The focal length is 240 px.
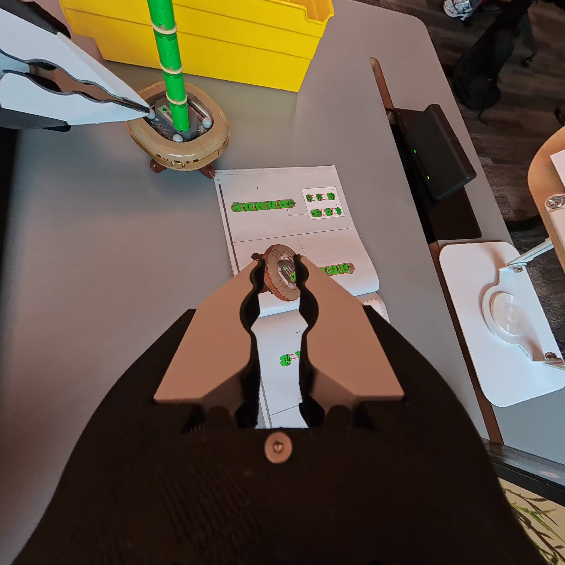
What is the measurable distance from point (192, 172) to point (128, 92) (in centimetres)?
9.6

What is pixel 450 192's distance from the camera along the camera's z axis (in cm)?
36.0

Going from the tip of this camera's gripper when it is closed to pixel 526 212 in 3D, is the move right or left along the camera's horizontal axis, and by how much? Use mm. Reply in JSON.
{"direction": "right", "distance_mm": 1630}

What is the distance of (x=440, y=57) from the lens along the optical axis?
1.834m

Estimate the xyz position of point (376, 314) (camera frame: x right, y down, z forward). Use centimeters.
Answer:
(3.7, 1.2, 9.2)

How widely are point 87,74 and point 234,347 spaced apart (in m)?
0.257

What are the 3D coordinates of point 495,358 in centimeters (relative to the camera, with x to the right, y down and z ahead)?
(29.1, 10.4, 32.4)

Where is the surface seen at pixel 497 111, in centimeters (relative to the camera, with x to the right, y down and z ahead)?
(165.8, -131.8, 182.6)

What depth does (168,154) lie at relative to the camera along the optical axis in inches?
9.39

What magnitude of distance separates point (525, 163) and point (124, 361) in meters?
2.614

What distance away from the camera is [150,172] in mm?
281

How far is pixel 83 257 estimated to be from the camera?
0.788 feet

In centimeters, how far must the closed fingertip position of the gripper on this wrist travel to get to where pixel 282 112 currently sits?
31.7

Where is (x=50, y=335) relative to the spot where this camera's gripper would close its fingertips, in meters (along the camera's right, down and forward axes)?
(-0.210, 0.061, 0.064)

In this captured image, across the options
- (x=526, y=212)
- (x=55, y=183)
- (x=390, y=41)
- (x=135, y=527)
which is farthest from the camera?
(x=526, y=212)

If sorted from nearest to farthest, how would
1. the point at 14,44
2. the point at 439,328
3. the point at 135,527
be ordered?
the point at 135,527 → the point at 14,44 → the point at 439,328

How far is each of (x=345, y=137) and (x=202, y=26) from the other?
0.745 feet

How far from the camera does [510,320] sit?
13.35 inches

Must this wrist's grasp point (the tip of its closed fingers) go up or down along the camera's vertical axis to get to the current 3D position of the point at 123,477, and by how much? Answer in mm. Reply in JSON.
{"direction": "down", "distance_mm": 51}

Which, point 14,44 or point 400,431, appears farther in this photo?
point 14,44

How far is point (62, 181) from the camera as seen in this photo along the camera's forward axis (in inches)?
10.02

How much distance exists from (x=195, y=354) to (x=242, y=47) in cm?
39.7

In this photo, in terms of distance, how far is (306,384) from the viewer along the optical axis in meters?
0.079

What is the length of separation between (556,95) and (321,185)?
337.1 cm

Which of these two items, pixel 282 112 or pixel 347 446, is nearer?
pixel 347 446

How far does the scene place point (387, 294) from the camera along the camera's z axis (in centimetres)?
31.6

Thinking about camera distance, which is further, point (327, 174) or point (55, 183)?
point (327, 174)
